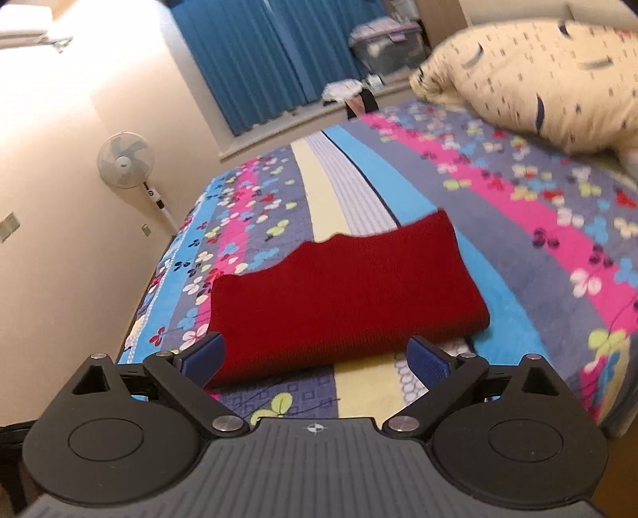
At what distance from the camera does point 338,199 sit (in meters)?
0.873

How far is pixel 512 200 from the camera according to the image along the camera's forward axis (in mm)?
576

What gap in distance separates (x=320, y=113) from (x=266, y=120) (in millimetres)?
764

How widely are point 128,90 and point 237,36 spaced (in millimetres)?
1098

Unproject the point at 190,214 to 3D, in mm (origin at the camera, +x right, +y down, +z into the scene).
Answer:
(-597, -248, 1325)

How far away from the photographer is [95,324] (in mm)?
1325

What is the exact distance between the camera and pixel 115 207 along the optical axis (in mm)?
1784

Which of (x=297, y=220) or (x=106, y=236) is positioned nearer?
(x=297, y=220)

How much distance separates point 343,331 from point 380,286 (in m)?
0.112

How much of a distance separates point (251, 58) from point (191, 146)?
1.046 m

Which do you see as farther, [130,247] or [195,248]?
[130,247]

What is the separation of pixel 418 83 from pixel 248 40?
1.707 meters

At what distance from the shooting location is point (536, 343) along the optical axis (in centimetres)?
32.9

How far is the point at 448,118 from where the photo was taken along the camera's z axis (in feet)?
3.743

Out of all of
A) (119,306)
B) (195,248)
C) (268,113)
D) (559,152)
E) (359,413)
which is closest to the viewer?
(359,413)

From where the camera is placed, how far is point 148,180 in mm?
1995

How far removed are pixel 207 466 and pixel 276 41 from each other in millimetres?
2926

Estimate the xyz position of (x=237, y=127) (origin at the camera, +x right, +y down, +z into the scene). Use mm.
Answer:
(-749, -1324, 2562)

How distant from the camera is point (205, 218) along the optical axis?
121.0cm

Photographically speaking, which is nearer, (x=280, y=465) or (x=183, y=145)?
(x=280, y=465)

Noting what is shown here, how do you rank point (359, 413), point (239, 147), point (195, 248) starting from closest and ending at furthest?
point (359, 413) < point (195, 248) < point (239, 147)

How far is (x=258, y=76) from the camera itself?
2.286m

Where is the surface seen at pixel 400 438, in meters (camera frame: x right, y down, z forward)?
(0.018, 0.036, 0.054)
